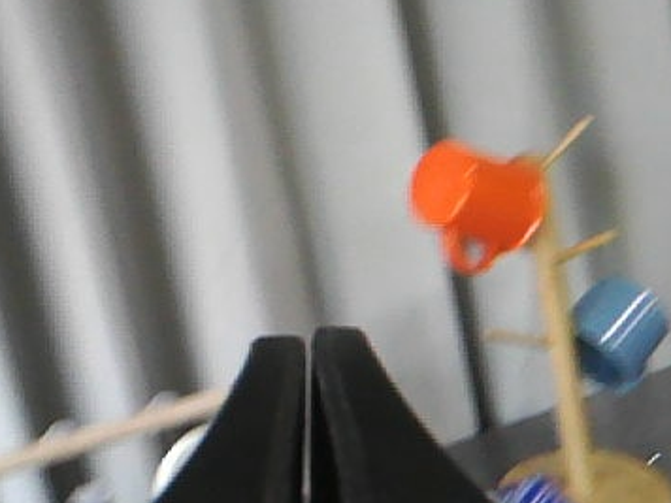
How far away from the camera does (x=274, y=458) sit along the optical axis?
0.086m

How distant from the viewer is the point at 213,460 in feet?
0.280

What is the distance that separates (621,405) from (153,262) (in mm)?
470

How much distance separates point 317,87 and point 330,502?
2.172 ft

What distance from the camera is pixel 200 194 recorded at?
0.702m

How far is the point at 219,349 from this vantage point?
2.418ft

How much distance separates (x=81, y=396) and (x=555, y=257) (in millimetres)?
362

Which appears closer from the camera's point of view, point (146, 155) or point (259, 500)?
point (259, 500)

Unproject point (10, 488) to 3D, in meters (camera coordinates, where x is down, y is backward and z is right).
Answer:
(0.167, -0.679, -0.230)

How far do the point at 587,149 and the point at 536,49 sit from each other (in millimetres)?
114

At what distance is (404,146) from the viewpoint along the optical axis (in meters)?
0.764

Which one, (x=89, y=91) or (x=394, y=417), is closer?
(x=394, y=417)

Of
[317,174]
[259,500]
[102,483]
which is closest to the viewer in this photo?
[259,500]

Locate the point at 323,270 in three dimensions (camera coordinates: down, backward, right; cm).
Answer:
(1.6, -79.3, -1.0)

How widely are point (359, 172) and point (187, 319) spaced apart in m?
0.182

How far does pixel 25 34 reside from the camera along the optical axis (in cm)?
62.6

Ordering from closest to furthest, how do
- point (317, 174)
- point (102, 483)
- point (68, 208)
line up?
point (68, 208) < point (102, 483) < point (317, 174)

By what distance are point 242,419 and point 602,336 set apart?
641 mm

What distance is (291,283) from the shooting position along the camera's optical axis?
78.3 cm

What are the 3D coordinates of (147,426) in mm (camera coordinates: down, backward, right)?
(105, -576, -114)

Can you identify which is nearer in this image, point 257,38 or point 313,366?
point 313,366

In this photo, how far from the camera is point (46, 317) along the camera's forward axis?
69.4 cm

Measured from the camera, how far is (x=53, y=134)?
2.119 feet
